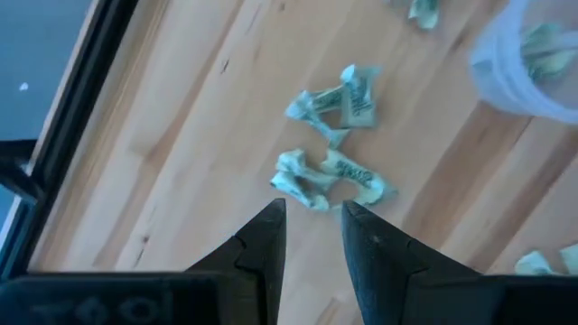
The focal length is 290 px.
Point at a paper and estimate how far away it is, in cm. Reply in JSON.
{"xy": [374, 189], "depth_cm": 25.3}
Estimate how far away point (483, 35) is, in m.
0.239
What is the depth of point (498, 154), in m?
0.247
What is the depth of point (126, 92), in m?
0.292
